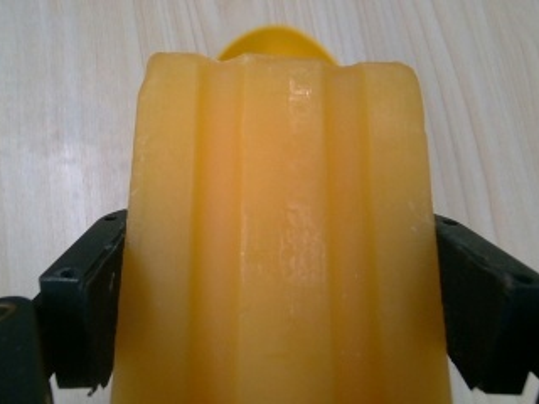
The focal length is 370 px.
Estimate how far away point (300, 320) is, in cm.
7.1
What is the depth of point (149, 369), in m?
0.07
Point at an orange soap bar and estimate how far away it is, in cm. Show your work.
Pixel: (280, 312)
Endpoints: (128, 228), (433, 228)
Span in the image = 433 − 128 = 305 px
True span ≈ 6.4 cm
Distance = focal length × true span / span in the image = 370 × 6.4 / 305 = 7.8 cm
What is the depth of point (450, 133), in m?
0.21
